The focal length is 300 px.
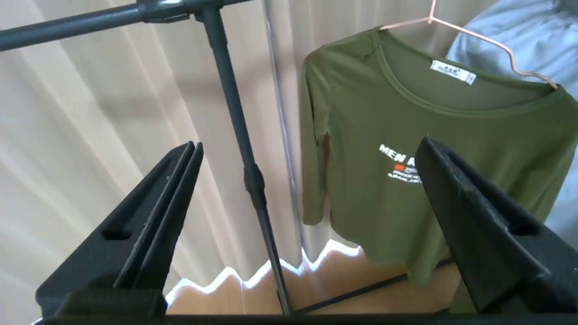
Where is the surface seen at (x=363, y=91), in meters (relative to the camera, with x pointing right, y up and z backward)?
(0.118, 0.103, -0.441)

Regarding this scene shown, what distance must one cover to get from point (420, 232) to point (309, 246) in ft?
1.671

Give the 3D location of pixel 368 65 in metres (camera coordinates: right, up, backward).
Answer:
(0.116, 0.133, -0.409)

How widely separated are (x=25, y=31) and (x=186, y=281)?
98.4 centimetres

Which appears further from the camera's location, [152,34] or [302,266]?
[302,266]

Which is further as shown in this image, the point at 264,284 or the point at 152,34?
the point at 264,284

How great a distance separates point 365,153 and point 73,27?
0.441 meters

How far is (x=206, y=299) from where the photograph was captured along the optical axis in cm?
111.5

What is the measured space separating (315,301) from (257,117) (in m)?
0.762

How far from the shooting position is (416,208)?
533 millimetres

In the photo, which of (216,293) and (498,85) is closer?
(498,85)

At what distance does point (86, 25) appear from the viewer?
0.306 meters

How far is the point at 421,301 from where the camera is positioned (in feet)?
3.356

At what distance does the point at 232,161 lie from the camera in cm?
72.0

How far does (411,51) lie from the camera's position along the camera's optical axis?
371 millimetres

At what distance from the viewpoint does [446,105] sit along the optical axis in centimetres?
37.0

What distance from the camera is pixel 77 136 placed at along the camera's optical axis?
0.588 m

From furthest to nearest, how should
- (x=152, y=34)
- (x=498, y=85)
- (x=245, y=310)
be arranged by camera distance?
1. (x=245, y=310)
2. (x=152, y=34)
3. (x=498, y=85)

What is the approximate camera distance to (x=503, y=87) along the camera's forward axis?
0.335 meters

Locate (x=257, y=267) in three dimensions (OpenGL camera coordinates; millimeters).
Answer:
(-103, -403, -1093)

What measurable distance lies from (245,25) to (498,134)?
418 millimetres

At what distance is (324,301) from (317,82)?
859mm

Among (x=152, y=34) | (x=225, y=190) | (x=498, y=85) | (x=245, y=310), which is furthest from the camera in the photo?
(x=245, y=310)
